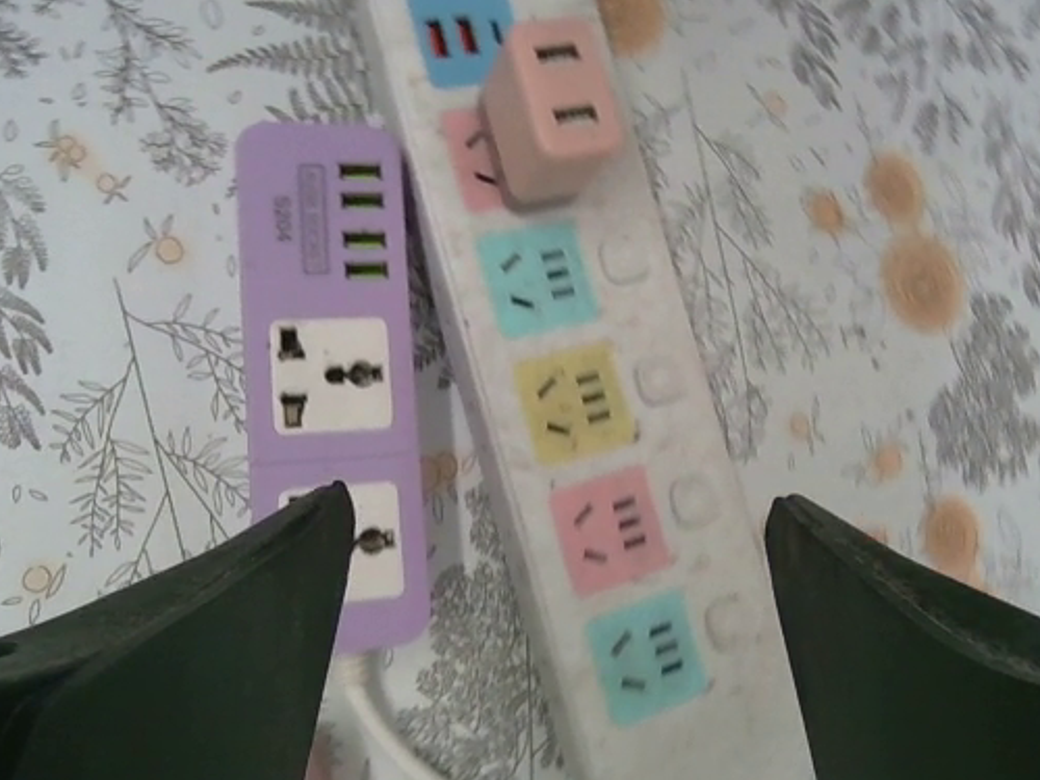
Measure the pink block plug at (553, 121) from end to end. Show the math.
Actual span ≈ 5.0 cm
Edge pixels: (529, 21), (572, 195)
Span in pixels = √((572 − 529)² + (195 − 21)²) = 179 px
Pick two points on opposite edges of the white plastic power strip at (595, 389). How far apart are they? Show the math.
Actual span ≈ 7.9 cm
Edge pixels: (473, 424), (699, 360)
Span in pixels = √((699 − 473)² + (424 − 360)²) = 235 px
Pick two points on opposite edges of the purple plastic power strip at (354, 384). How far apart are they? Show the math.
Actual span ≈ 4.7 cm
Edge pixels: (248, 391), (414, 381)
Span in pixels = √((414 − 248)² + (391 − 381)²) = 166 px
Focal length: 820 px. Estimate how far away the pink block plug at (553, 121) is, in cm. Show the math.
Depth = focal length × actual span / span in pixels = 820 × 5.0 / 179 = 22.9 cm
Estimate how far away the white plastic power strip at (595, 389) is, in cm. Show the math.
Depth = focal length × actual span / span in pixels = 820 × 7.9 / 235 = 27.6 cm
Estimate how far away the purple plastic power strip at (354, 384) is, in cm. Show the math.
Depth = focal length × actual span / span in pixels = 820 × 4.7 / 166 = 23.2 cm
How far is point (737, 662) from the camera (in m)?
0.267
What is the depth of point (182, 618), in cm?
8.6
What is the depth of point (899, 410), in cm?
33.5
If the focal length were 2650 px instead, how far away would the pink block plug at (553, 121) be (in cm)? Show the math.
Depth = focal length × actual span / span in pixels = 2650 × 5.0 / 179 = 74.0 cm
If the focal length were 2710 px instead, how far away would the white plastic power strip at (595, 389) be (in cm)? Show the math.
Depth = focal length × actual span / span in pixels = 2710 × 7.9 / 235 = 91.1 cm
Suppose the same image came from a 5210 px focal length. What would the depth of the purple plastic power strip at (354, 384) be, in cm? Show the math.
Depth = focal length × actual span / span in pixels = 5210 × 4.7 / 166 = 147.5 cm
